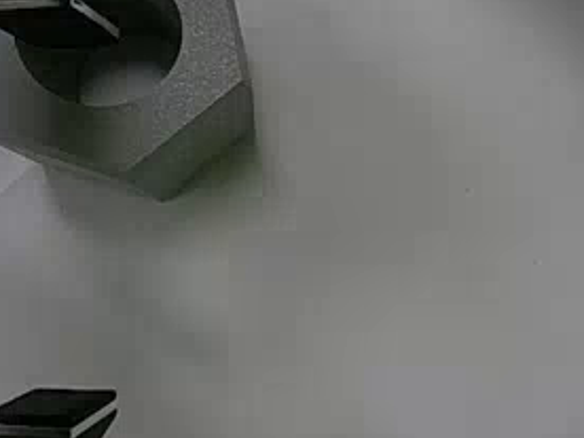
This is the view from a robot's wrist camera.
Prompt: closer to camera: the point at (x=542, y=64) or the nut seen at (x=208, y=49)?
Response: The nut seen at (x=208, y=49).

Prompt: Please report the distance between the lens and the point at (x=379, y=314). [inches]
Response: 8.1 in.

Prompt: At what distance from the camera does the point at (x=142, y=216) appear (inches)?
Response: 8.1 in.

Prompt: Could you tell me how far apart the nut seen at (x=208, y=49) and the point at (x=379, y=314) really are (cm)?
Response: 13.1 cm.

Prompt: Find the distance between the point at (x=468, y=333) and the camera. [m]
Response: 0.206 m.

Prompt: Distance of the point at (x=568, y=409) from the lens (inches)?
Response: 8.0 in.

